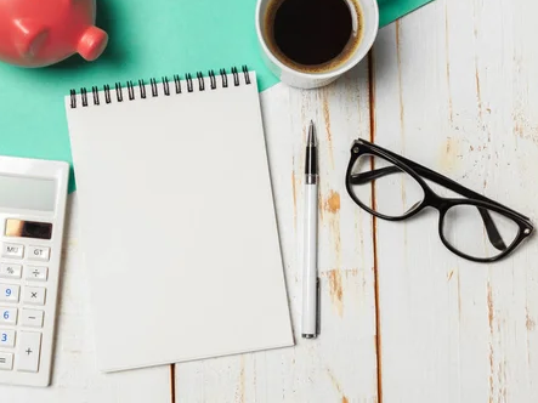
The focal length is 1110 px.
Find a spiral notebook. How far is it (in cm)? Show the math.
Position in the image: (177, 219)
Endpoints: (158, 80), (194, 357)
Apparent span = √((194 - 158)² + (357 - 80)²) = 279 px
Actual span ≈ 19.4 cm
Depth = focal length · actual span / apparent span = 1110 · 19.4 / 279 = 77.2 cm
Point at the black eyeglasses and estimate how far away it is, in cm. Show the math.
Position in the image: (412, 196)
Endpoints: (349, 164), (519, 242)
Apparent span = √((519 - 349)² + (242 - 164)²) = 187 px
Actual span ≈ 13.1 cm
Depth = focal length · actual span / apparent span = 1110 · 13.1 / 187 = 77.8 cm
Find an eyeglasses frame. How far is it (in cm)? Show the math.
Position in the image: (436, 199)
Endpoints: (351, 158), (524, 238)
Apparent span = √((524 - 351)² + (238 - 158)²) = 191 px
Actual span ≈ 13.1 cm
Depth = focal length · actual span / apparent span = 1110 · 13.1 / 191 = 76.1 cm
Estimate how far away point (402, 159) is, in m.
0.77
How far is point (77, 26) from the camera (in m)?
0.71
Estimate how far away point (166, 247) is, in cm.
77.0
